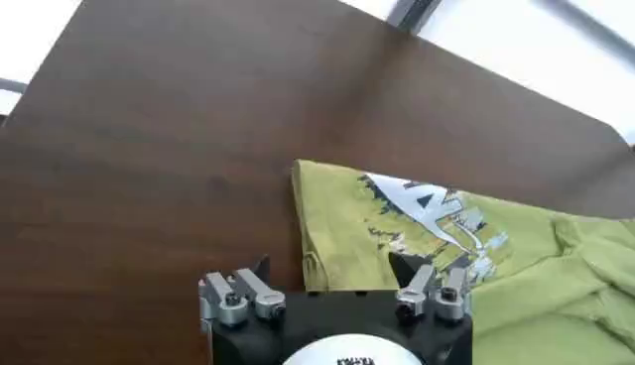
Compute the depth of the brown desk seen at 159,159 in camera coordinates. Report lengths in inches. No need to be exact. 10 inches
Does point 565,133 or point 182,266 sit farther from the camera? point 565,133
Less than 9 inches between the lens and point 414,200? no
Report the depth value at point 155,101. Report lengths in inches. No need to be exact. 11 inches
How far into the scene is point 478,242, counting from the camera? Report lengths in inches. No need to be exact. 13 inches
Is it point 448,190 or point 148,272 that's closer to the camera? point 148,272
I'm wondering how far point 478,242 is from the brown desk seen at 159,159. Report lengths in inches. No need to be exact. 12 inches
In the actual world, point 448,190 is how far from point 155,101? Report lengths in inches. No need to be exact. 12 inches
